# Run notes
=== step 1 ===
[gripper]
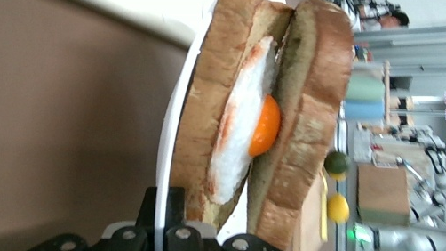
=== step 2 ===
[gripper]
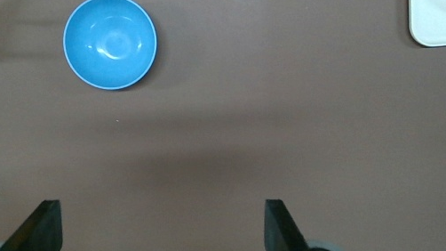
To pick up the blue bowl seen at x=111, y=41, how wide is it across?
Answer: approx. 13.8 centimetres
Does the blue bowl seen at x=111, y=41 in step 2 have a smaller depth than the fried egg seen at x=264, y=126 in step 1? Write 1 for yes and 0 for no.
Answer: 0
